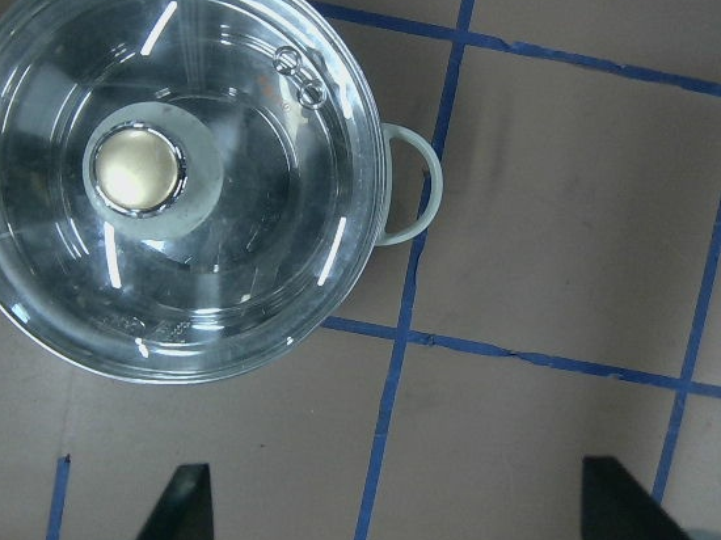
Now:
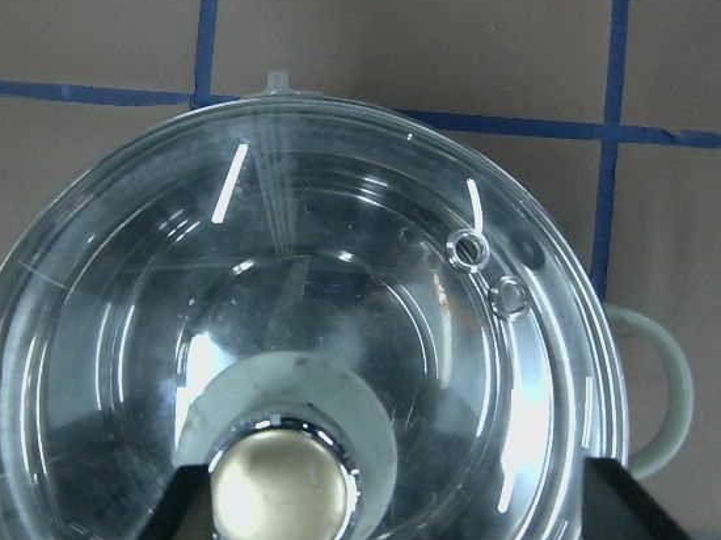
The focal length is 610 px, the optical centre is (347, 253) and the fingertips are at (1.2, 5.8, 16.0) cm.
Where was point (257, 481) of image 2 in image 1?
[124, 155]
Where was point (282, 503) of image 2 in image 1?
[137, 170]
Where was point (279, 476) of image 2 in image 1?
[138, 154]
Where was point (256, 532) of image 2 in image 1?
[120, 184]
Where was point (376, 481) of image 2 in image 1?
[207, 190]
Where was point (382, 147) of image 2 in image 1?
out of view
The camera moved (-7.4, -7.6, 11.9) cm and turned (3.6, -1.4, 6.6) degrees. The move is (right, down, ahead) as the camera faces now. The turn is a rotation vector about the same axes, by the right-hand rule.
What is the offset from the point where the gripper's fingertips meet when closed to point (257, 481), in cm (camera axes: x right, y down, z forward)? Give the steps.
Same point in image 1: (124, 155)
Lens distortion: small
Corrected for the turn = (124, 155) rotated by (-3.6, 1.4, -6.6) degrees = (135, 220)
Parallax in y = 220 - 481 = -261 px
Pixels from centre = 220 - 253 = -33 px
Depth = (focal length × move down - pixels from centre × move ahead) / parallax = (610 × (-7.6) - (-33) × 11.9) / (-261) = (-4636 - (-392.7)) / (-261) = -4243.3 / (-261) = 16.3 cm
Right of the camera = (x - centre x) × depth / focal length = (257 - 347) × 16.3 / 610 = -2.4 cm
Down from the camera = (y - centre y) × depth / focal length = (481 - 253) × 16.3 / 610 = 6.1 cm
From the fingertips = (right, down, depth) - fingertips = (-2.4, 6.1, 16.3) - (1.2, 5.8, 16.0) = (-3.6, 0.3, 0.3) cm
Between the fingers? maybe
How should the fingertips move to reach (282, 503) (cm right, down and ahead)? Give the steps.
Same point in image 1: (137, 170)
Lens distortion: small
Corrected for the turn = (137, 170) rotated by (-3.6, 1.4, -6.6) degrees = (149, 233)
Parallax in y = 233 - 503 = -270 px
Pixels from centre = 233 - 253 = -20 px
Depth = (focal length × move down - pixels from centre × move ahead) / parallax = (610 × (-7.6) - (-20) × 11.9) / (-270) = (-4636 - (-238)) / (-270) = -4398 / (-270) = 16.3 cm
Right of the camera = (x - centre x) × depth / focal length = (282 - 347) × 16.3 / 610 = -1.7 cm
Down from the camera = (y - centre y) × depth / focal length = (503 - 253) × 16.3 / 610 = 6.7 cm
From the fingertips = (right, down, depth) - fingertips = (-1.7, 6.7, 16.3) - (1.2, 5.8, 16.0) = (-2.9, 0.9, 0.3) cm
Between the fingers? maybe
